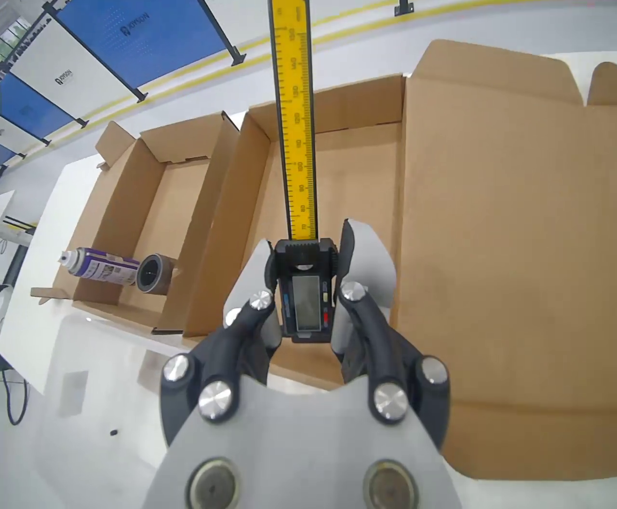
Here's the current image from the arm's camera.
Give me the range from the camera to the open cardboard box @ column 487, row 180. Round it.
8 inches
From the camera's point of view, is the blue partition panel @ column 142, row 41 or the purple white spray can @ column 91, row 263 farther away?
the blue partition panel
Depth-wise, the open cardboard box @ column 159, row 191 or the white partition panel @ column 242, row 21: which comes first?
the open cardboard box
